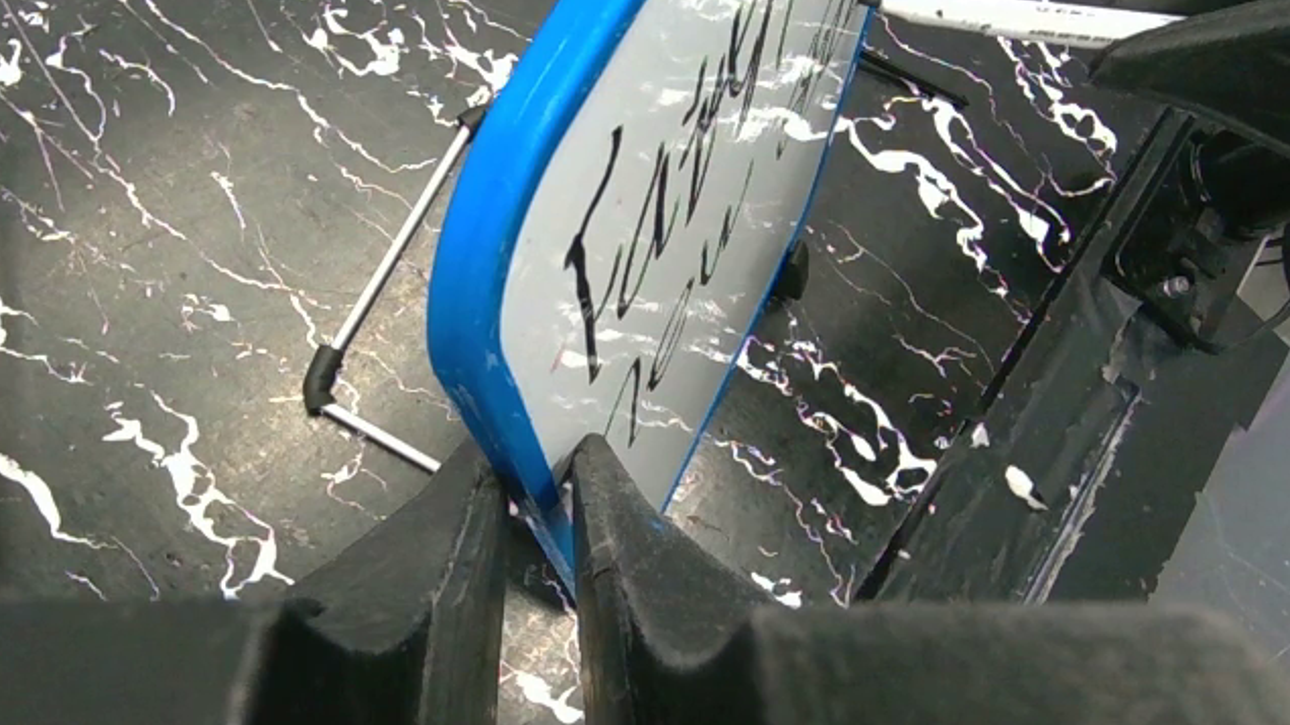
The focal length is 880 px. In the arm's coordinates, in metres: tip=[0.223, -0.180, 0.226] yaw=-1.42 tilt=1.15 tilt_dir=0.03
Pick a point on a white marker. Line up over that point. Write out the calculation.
White marker: at (1065, 25)
Where the gripper would land: (536, 444)
Gap right in the image ≈ 0.152 m
Gap up in the image ≈ 0.121 m
Image right, in the arm's axes = (cos(yaw), sin(yaw)) = (cos(-1.42), sin(-1.42)) = (0.150, -0.989)
Image up, in the arm's axes = (-sin(yaw), cos(yaw)) = (0.989, 0.150)
Move = gap right × image right + gap up × image up = 0.152 × (0.150, -0.989) + 0.121 × (0.989, 0.150) = (0.142, -0.132) m
Target = tip + move = (0.223, -0.180) + (0.142, -0.132) = (0.365, -0.312) m
Length of the move = √(0.142² + (-0.132)²) = 0.194 m
Already lined up (within 0.02 m)? 0.194 ≥ 0.02, so no
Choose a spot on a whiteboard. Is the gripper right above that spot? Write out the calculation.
Whiteboard: at (628, 204)
Where the gripper would land: (536, 444)
Gap right in the image ≈ -0.002 m
Gap up in the image ≈ 0.022 m
Image right, in the arm's axes = (cos(yaw), sin(yaw)) = (cos(-1.42), sin(-1.42)) = (0.150, -0.989)
Image up, in the arm's axes = (-sin(yaw), cos(yaw)) = (0.989, 0.150)
Move = gap right × image right + gap up × image up = -0.002 × (0.150, -0.989) + 0.022 × (0.989, 0.150) = (0.021, 0.005) m
Target = tip + move = (0.223, -0.180) + (0.021, 0.005) = (0.244, -0.175) m
Length of the move = √(0.021² + 0.005²) = 0.022 m
Lined up (within 0.02 m)? 0.022 ≥ 0.02, so no
